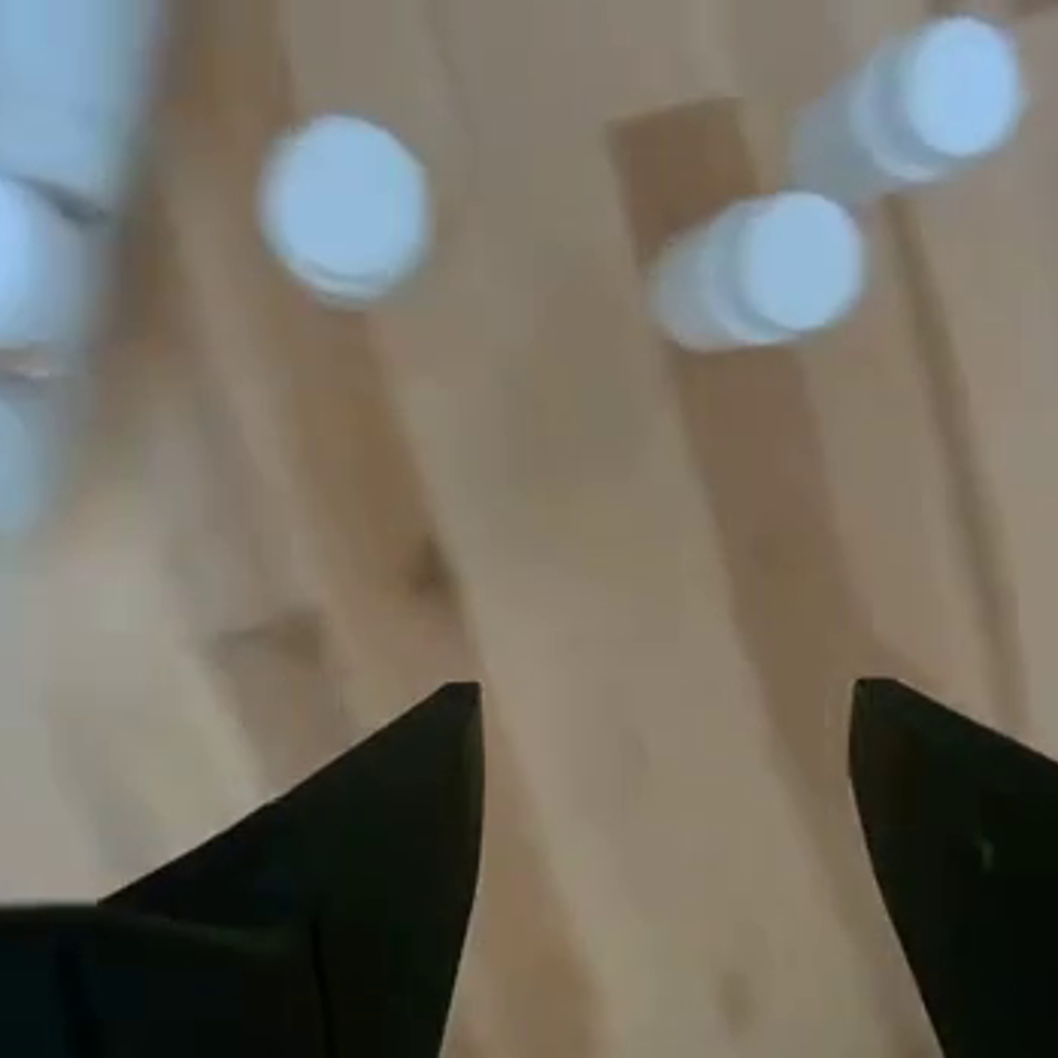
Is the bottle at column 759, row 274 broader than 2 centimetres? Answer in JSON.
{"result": true}
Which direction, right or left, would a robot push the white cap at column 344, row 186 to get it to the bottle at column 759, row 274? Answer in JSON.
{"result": "right"}
